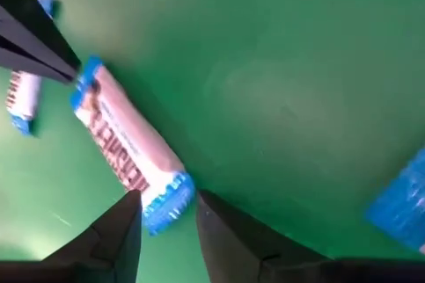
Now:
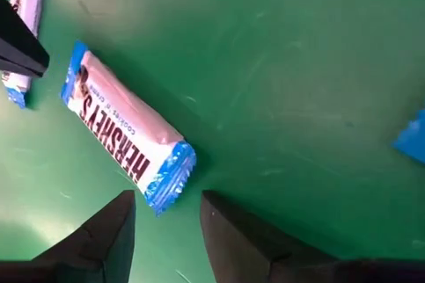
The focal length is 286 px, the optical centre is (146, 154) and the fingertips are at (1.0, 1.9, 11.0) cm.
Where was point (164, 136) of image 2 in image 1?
[167, 163]
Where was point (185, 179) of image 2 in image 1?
[182, 208]
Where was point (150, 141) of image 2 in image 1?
[152, 165]
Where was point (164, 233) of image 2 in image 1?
[160, 254]
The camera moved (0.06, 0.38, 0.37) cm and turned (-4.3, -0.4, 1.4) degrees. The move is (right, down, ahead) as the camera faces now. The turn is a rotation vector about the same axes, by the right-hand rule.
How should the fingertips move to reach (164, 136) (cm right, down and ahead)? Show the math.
In image 1: (167, 163)
Lens distortion: small
With the camera's turn undone = (167, 163) rotated by (4.3, 0.4, -1.4) degrees = (169, 141)
Disparity in x = 169 - 164 = 5 px, too small to triangulate
Depth ~ 10.5 cm
Right of the camera = (x - centre x) * depth / focal length = (164 - 146) * 10.5 / 286 = 0.7 cm
Down from the camera = (y - centre y) * depth / focal length = (136 - 154) * 10.5 / 286 = -0.7 cm
From the fingertips = (right, down, depth) - fingertips = (0.7, -0.7, 10.5) - (1.0, 1.9, 11.0) = (-0.3, -2.6, -0.5) cm
Would the fingertips close on that exact spot? no
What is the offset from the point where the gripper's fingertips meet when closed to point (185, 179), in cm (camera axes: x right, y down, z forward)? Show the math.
In image 1: (182, 208)
Lens distortion: small
With the camera's turn undone = (182, 208) rotated by (4.3, 0.4, -1.4) degrees = (185, 185)
Disparity in y = 185 - 179 = 6 px, too small to triangulate
Depth ~ 10.5 cm
Right of the camera = (x - centre x) * depth / focal length = (185 - 146) * 10.5 / 286 = 1.4 cm
Down from the camera = (y - centre y) * depth / focal length = (179 - 154) * 10.5 / 286 = 0.9 cm
From the fingertips = (right, down, depth) - fingertips = (1.4, 0.9, 10.5) - (1.0, 1.9, 11.0) = (0.4, -1.0, -0.5) cm
Would the fingertips close on that exact spot? maybe
